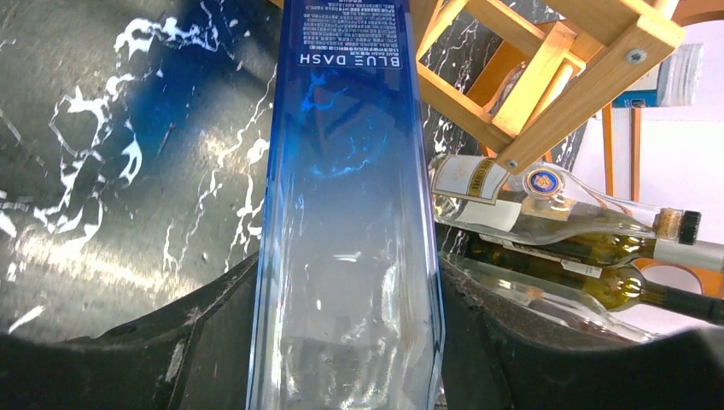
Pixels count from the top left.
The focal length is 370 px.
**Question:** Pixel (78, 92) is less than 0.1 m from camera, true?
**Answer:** Nope

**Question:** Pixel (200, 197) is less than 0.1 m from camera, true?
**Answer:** Nope

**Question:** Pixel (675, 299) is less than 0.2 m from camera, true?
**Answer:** Nope

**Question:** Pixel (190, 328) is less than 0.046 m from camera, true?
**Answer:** Nope

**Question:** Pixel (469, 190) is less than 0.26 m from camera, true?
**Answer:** Nope

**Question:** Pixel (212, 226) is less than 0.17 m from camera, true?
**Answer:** Nope

